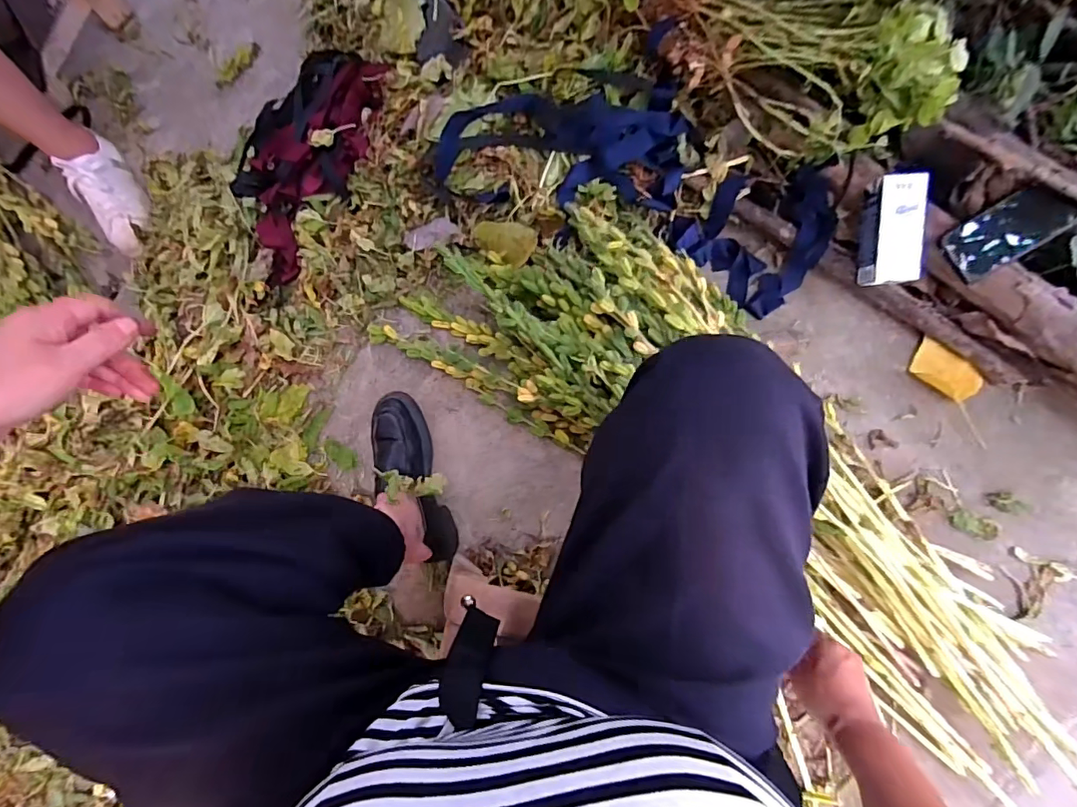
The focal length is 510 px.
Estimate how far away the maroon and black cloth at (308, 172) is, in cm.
76.7
